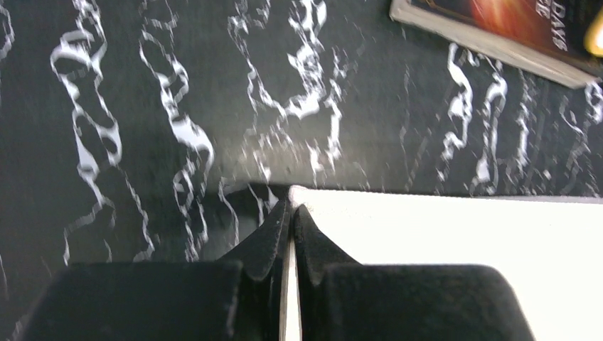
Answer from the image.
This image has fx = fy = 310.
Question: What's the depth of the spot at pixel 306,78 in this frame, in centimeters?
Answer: 22 cm

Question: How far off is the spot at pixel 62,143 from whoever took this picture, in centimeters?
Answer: 18 cm

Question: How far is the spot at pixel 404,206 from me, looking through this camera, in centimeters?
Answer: 18 cm

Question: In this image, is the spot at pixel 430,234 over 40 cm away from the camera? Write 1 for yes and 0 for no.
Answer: 0

